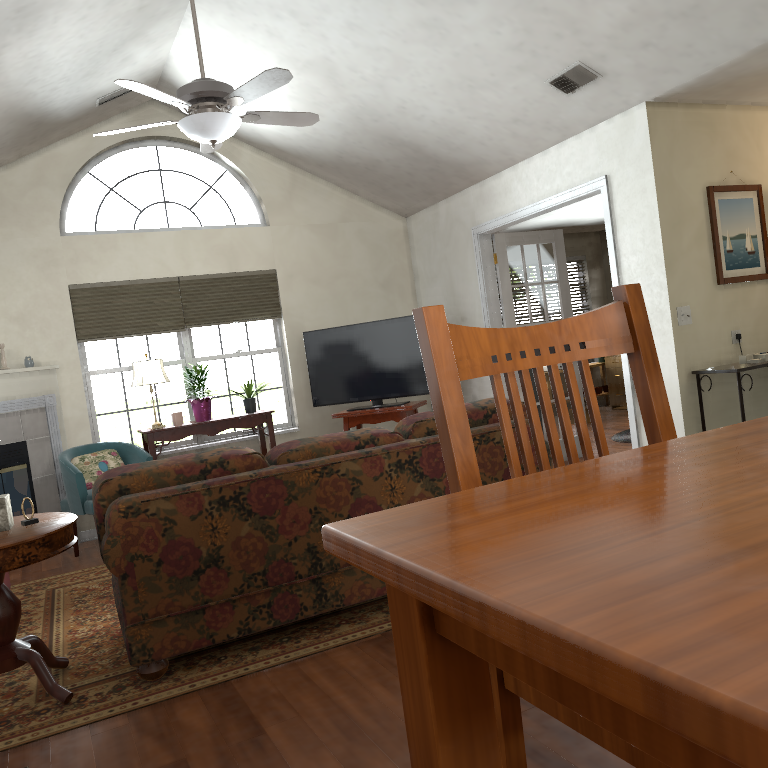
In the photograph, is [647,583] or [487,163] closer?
[647,583]

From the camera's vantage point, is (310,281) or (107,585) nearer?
(107,585)

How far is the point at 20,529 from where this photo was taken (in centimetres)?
277.6

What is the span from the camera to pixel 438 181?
6.074 m

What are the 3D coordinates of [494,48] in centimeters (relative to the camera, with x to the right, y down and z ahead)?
(64.4, -195.7, 419.0)

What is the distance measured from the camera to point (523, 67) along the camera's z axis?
4.288m

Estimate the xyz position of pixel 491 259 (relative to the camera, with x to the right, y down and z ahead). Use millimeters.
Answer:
(906, -1049, 6053)

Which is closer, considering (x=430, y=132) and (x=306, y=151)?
(x=430, y=132)

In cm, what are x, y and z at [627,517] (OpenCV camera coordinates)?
(21.0, 11.5, 61.9)

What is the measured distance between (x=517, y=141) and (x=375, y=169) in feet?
4.844

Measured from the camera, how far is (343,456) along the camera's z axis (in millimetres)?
3154

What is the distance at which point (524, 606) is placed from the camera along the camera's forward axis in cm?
45.0

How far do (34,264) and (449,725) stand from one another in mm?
5791

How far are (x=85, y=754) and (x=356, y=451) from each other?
1529 mm

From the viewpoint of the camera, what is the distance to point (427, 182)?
6.149 meters

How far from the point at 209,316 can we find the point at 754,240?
4.216m

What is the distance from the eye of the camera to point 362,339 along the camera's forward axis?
240.20 inches

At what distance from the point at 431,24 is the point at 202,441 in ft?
12.426

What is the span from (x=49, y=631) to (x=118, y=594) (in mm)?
963

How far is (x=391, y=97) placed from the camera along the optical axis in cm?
499.8

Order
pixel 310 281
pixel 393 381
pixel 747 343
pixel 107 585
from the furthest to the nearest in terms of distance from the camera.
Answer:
pixel 310 281
pixel 393 381
pixel 747 343
pixel 107 585

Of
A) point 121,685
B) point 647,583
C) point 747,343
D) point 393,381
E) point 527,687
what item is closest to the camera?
point 647,583

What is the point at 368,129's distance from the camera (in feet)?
18.130
